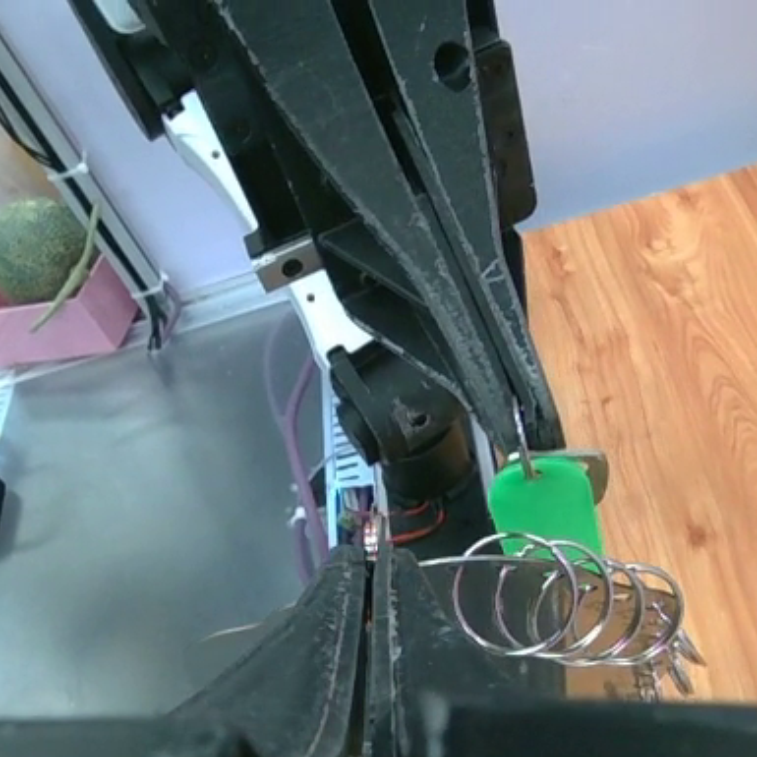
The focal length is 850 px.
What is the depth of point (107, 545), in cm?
69.3
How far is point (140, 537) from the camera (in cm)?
68.5
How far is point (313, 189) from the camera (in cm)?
20.0
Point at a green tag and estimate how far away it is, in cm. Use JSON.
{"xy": [541, 506], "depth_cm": 16.6}
